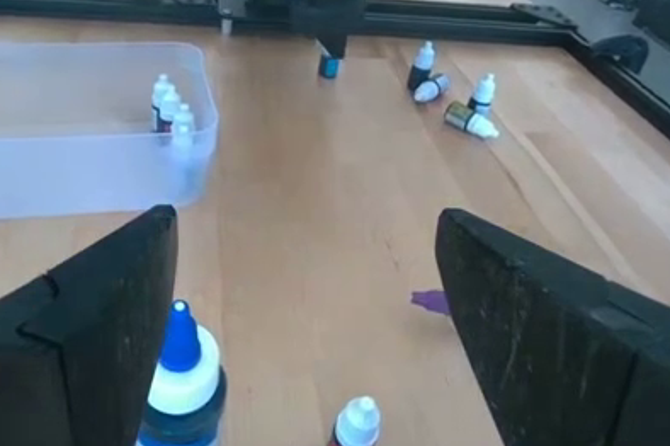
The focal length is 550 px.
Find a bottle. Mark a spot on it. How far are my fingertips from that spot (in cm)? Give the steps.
Where the fingertips would meet: at (312, 238), depth: about 10.9 cm
Bottle: at (364, 411), depth: about 22.8 cm
Ahead = object depth - fingertip depth = 22.8 - 10.9 = 11.9 cm
Right of the fingertips: about 3.4 cm
Down from the fingertips: about 9.3 cm
Distance = sqrt(ahead^2 + right^2 + down^2) = sqrt(11.9^2 + 3.4^2 + 9.3^2) = 15.5 cm
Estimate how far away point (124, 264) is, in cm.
7.9
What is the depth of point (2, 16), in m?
0.60
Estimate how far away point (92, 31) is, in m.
0.59
